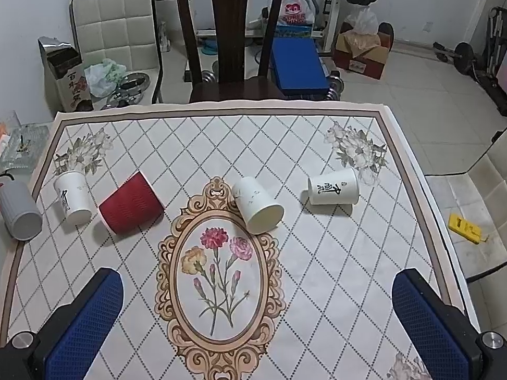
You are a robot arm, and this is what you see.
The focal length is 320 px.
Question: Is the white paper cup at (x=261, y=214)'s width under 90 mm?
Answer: Yep

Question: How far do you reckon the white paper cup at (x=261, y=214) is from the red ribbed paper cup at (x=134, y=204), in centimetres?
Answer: 22.1 cm

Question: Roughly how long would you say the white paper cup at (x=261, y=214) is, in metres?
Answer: 0.105 m

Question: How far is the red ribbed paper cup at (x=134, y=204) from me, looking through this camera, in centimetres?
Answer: 52.8 cm

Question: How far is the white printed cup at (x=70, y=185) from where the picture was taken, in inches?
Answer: 21.4 in

